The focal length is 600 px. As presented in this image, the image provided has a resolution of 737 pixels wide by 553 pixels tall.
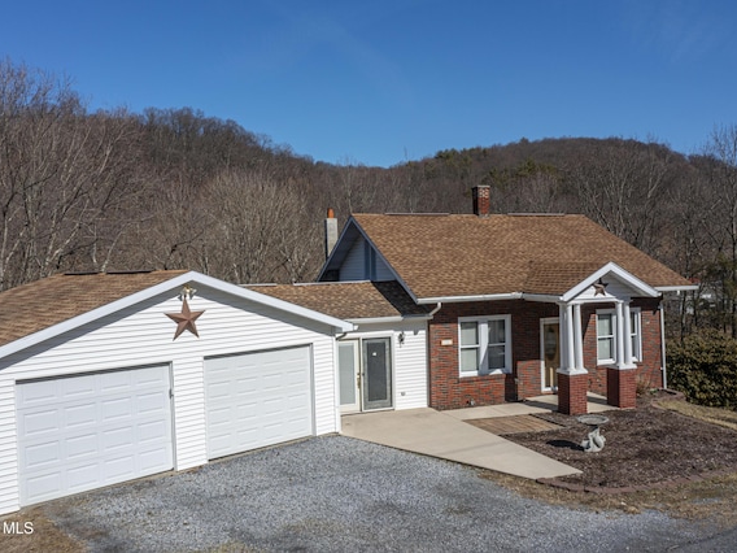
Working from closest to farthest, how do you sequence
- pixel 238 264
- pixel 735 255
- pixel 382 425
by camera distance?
pixel 382 425 < pixel 735 255 < pixel 238 264

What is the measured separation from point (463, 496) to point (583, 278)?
7.72m

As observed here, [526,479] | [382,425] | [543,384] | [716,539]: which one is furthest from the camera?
[543,384]

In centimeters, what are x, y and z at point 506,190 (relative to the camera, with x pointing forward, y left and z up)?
(5194, -1204, 752)

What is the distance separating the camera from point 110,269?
27.5 m

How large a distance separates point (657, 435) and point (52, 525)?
12155 millimetres

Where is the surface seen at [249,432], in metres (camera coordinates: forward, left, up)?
(12.28, 2.44, -3.22)

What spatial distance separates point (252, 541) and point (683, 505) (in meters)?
6.75

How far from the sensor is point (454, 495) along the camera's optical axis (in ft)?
32.5

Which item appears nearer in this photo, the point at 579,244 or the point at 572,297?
the point at 572,297

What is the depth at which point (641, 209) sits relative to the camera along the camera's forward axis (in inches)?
1474

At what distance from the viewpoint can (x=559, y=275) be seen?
16208 millimetres

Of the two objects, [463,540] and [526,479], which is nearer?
[463,540]

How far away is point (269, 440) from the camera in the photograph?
496 inches

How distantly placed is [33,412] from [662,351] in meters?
17.3

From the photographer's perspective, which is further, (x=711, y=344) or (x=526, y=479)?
(x=711, y=344)

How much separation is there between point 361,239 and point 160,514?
12.2 meters

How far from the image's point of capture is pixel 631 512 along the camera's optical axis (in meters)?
9.23

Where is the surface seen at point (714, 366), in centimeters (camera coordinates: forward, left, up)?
(1882, -1093, -285)

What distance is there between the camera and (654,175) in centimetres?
3958

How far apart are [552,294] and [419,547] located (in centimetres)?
907

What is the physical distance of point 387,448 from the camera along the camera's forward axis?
41.3 ft

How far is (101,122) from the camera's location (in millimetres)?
26088
